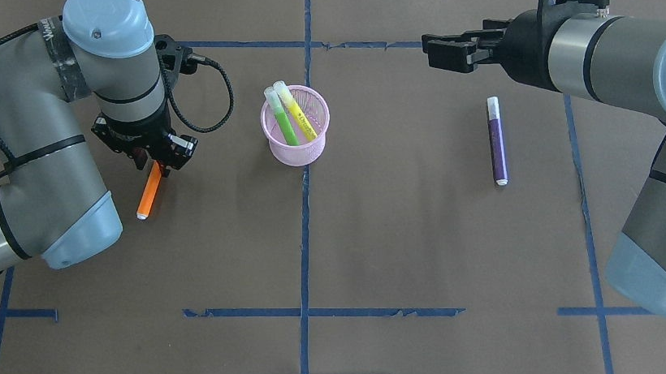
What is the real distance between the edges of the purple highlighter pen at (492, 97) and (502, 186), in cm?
13.5
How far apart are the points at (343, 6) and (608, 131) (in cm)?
44.9
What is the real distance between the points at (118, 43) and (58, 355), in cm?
45.9
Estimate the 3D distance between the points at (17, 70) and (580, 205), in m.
0.73
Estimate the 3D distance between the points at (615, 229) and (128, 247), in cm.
67.8
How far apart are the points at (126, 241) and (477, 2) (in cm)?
65.3
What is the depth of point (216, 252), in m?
0.78
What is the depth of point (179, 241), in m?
0.79
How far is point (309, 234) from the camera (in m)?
0.79
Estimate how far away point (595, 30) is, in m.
0.47
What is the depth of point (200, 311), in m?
0.76
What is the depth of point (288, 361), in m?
0.73
